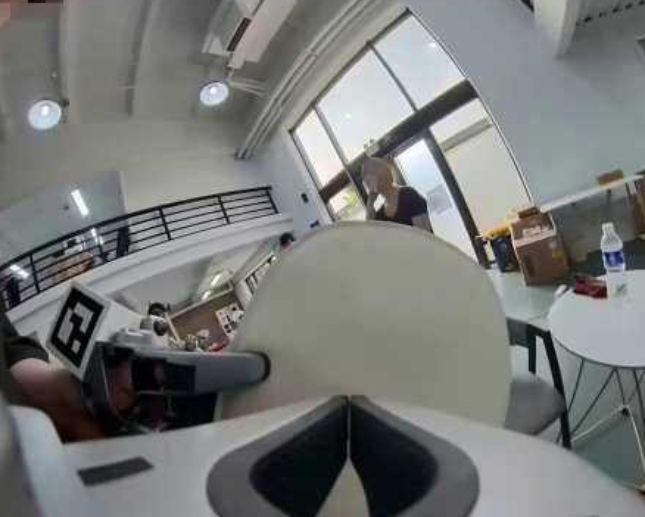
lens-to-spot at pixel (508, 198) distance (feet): 8.1
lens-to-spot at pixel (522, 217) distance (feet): 6.7
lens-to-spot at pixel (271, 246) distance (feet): 19.1
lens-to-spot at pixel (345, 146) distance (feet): 13.4
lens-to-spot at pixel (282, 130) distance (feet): 15.2
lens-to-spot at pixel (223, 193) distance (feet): 15.4
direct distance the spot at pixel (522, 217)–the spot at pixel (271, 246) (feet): 17.3
